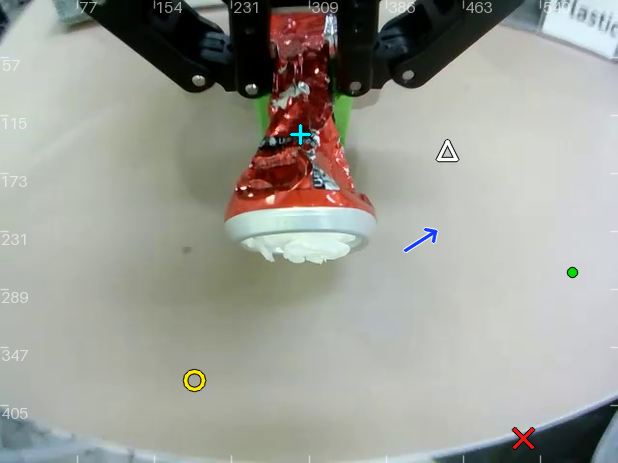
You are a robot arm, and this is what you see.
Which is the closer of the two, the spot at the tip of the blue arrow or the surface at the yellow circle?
The surface at the yellow circle

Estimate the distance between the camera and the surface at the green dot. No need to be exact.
16 cm

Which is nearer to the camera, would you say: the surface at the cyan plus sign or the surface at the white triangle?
The surface at the cyan plus sign

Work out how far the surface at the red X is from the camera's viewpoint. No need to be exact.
13 cm

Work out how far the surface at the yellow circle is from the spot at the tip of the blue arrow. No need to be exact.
13 cm

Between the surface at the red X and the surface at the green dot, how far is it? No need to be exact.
10 cm

